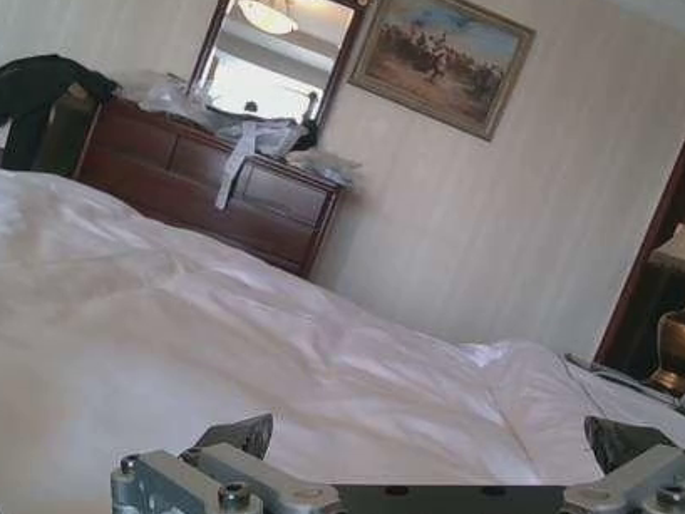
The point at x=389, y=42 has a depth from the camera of 3441 mm.
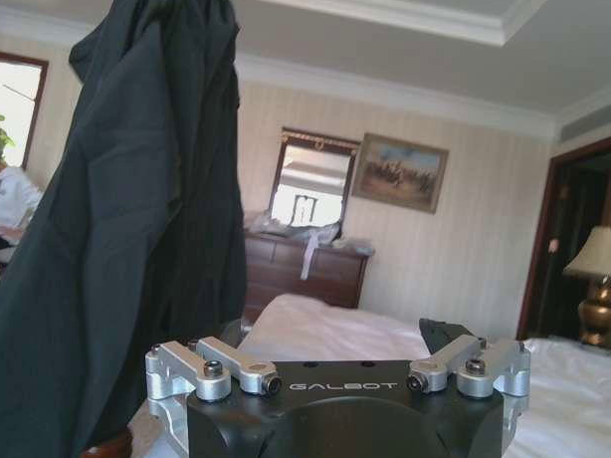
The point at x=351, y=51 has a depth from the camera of 3301 mm.
